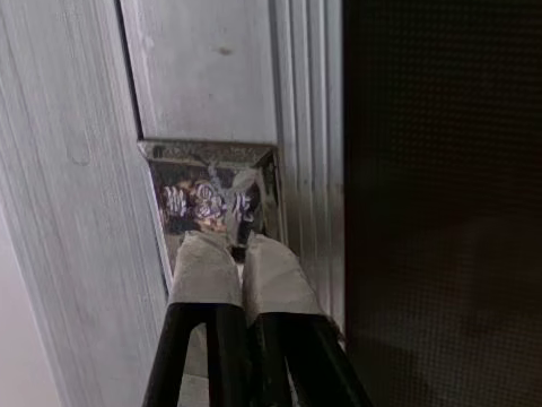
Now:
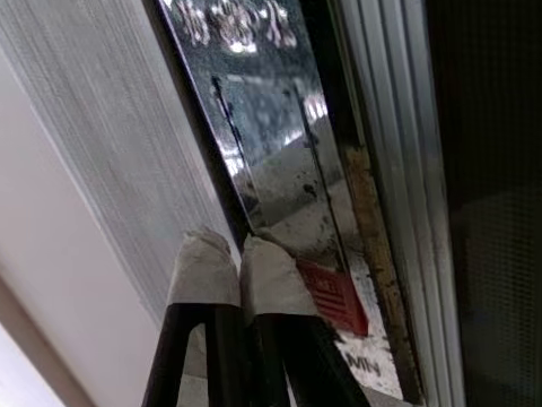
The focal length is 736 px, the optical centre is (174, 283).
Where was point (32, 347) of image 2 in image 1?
out of view
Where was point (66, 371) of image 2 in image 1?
out of view
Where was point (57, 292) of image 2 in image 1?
out of view
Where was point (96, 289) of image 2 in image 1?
out of view
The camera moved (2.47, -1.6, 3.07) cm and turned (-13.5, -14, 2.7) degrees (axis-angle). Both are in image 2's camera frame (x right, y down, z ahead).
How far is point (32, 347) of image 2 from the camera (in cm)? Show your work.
Match in image 1: out of view, so can't triangulate
Depth ≈ 101.6 cm
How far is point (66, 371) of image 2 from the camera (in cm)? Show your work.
Match in image 1: out of view, so can't triangulate
Depth ≈ 108.3 cm
